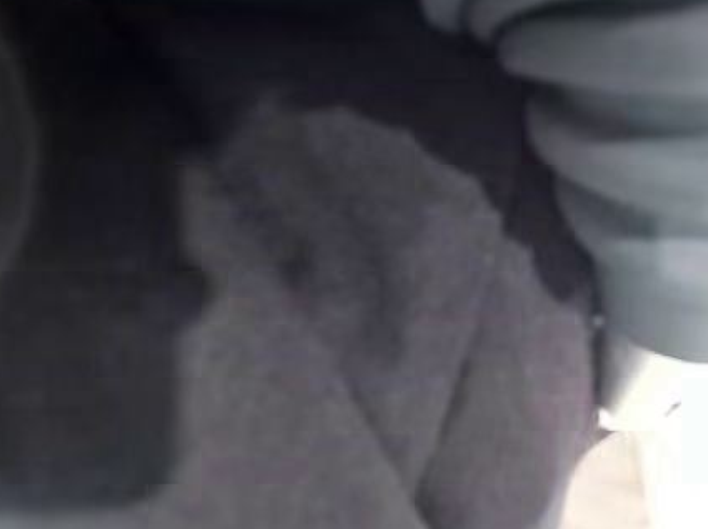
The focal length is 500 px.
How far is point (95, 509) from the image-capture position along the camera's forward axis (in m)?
0.097

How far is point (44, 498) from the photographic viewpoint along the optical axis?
3.79 inches

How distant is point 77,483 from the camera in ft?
0.320

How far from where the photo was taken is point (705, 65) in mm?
79

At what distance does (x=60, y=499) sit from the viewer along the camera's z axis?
9.6 cm
